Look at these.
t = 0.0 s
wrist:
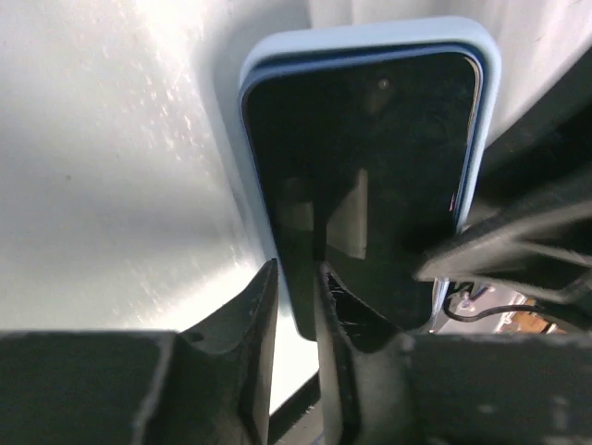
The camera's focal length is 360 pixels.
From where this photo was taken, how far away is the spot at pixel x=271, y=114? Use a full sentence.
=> Relative to the camera, the spot at pixel x=271, y=114 sits at a depth of 4.2 inches.
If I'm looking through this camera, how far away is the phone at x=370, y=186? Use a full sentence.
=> Looking through the camera, the phone at x=370, y=186 is about 5.1 inches away.
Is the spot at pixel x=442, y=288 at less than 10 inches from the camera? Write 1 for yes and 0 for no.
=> 1
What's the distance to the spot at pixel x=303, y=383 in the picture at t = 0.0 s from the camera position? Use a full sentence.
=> Looking through the camera, the spot at pixel x=303, y=383 in the picture at t = 0.0 s is about 10.3 inches away.
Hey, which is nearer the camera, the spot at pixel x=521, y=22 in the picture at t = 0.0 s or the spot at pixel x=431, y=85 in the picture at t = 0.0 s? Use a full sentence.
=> From the camera's viewpoint, the closer of the spot at pixel x=521, y=22 in the picture at t = 0.0 s and the spot at pixel x=431, y=85 in the picture at t = 0.0 s is the spot at pixel x=431, y=85 in the picture at t = 0.0 s.
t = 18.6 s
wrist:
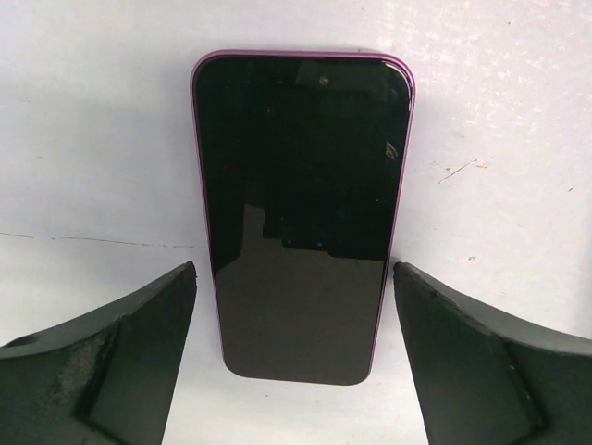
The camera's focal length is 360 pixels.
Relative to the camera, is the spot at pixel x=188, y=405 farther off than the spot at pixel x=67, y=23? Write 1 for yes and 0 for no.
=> 1
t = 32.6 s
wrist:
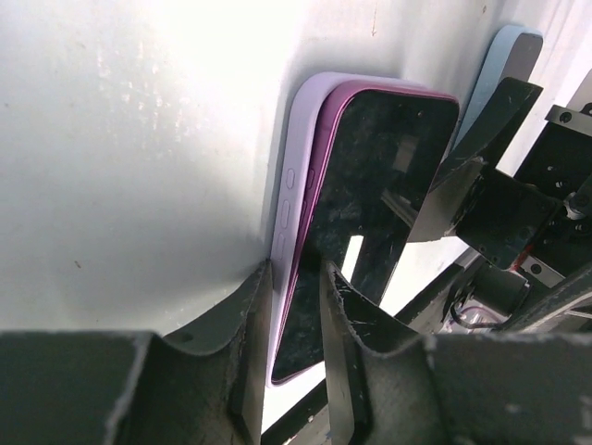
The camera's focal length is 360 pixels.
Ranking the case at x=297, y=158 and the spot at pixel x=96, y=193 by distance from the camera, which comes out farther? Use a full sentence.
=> Of the case at x=297, y=158 and the spot at pixel x=96, y=193, the one sitting further away is the case at x=297, y=158.
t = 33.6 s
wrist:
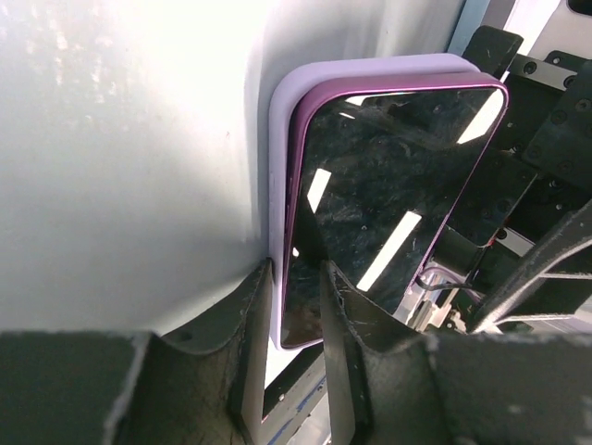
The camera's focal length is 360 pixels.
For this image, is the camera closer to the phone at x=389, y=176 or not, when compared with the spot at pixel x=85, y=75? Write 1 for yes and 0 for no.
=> 0
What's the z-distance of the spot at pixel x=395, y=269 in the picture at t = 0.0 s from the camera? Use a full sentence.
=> Measured from the camera, the spot at pixel x=395, y=269 in the picture at t = 0.0 s is 6.1 inches away.
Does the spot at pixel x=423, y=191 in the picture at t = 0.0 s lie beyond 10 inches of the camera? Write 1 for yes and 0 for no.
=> 0
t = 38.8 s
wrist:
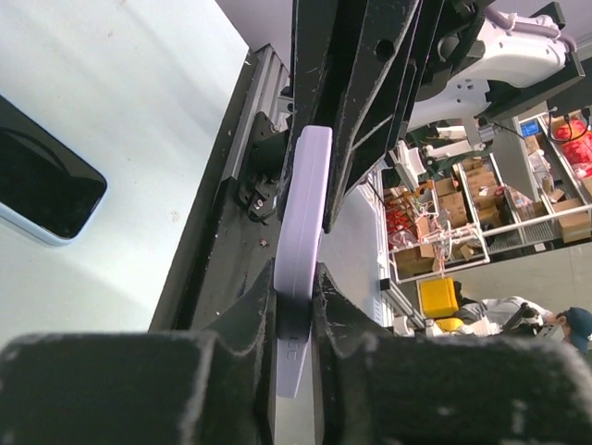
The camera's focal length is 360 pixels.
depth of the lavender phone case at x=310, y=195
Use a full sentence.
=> The depth of the lavender phone case at x=310, y=195 is 4.9 inches.
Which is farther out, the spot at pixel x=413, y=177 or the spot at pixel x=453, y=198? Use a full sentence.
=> Between the spot at pixel x=413, y=177 and the spot at pixel x=453, y=198, the more distant from the lens is the spot at pixel x=453, y=198.
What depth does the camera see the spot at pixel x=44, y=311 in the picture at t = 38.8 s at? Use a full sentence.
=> The z-distance from the camera to the spot at pixel x=44, y=311 in the picture at t = 38.8 s is 10.0 inches.
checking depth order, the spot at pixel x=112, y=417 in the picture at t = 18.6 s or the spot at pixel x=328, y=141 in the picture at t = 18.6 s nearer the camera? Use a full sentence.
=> When the spot at pixel x=112, y=417 in the picture at t = 18.6 s and the spot at pixel x=328, y=141 in the picture at t = 18.6 s are compared by distance to the camera, the closer is the spot at pixel x=112, y=417 in the picture at t = 18.6 s.
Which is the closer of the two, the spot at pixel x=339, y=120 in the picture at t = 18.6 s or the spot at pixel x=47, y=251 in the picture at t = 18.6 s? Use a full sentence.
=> Of the spot at pixel x=339, y=120 in the picture at t = 18.6 s and the spot at pixel x=47, y=251 in the picture at t = 18.6 s, nearest the camera position is the spot at pixel x=339, y=120 in the picture at t = 18.6 s.
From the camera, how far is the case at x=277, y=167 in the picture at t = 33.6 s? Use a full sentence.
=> The scene depth at the case at x=277, y=167 in the picture at t = 33.6 s is 4.6 inches.
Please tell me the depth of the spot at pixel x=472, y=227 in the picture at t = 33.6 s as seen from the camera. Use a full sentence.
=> Measured from the camera, the spot at pixel x=472, y=227 in the picture at t = 33.6 s is 8.1 inches away.
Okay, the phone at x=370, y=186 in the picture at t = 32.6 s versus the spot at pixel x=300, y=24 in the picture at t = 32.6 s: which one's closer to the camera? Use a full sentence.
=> Depth-wise, of the phone at x=370, y=186 in the picture at t = 32.6 s and the spot at pixel x=300, y=24 in the picture at t = 32.6 s, the nearer is the spot at pixel x=300, y=24 in the picture at t = 32.6 s.
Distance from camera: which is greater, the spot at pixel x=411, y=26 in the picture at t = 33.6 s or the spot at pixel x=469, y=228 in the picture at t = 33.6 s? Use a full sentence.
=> Comparing the spot at pixel x=411, y=26 in the picture at t = 33.6 s with the spot at pixel x=469, y=228 in the picture at t = 33.6 s, the object at greater depth is the spot at pixel x=469, y=228 in the picture at t = 33.6 s.
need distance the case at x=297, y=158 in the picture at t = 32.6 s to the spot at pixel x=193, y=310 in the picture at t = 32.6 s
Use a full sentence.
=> Between the case at x=297, y=158 in the picture at t = 32.6 s and the spot at pixel x=193, y=310 in the picture at t = 32.6 s, the distance is 2.6 inches.
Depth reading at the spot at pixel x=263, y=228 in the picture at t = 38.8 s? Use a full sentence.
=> The scene depth at the spot at pixel x=263, y=228 in the picture at t = 38.8 s is 20.0 inches.
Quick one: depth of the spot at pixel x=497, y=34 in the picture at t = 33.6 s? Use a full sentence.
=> The camera sees the spot at pixel x=497, y=34 in the picture at t = 33.6 s at a depth of 7.1 inches.
